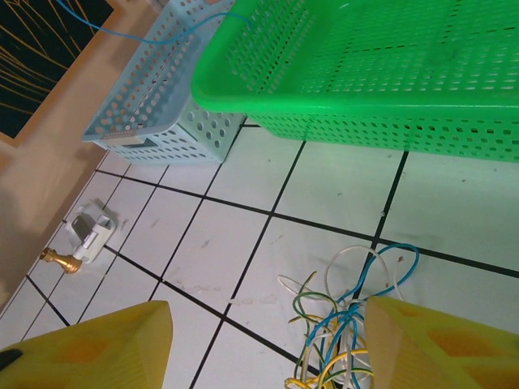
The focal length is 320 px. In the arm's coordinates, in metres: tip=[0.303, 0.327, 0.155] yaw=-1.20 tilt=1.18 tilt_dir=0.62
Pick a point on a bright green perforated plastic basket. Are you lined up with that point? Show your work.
Bright green perforated plastic basket: pixel (421, 72)
Spot straight below the gripper: (390, 377)
Error right in the image ~ 0.089 m
Error up in the image ~ 0.225 m
Image right, in the arm's axes = (cos(yaw), sin(yaw)) = (cos(-1.20), sin(-1.20)) = (0.362, -0.932)
Image up, in the arm's axes = (-sin(yaw), cos(yaw)) = (0.932, 0.362)
Move = error right * image right + error up * image up = 0.089 * (0.362, -0.932) + 0.225 * (0.932, 0.362) = (0.242, -0.001) m
Goal = tip + move = (0.303, 0.327) + (0.242, -0.001) = (0.545, 0.326) m
Length of the move = sqrt(0.242**2 + (-0.001)**2) = 0.242 m
Lined up (within 0.02 m)? 0.242 >= 0.02, so no
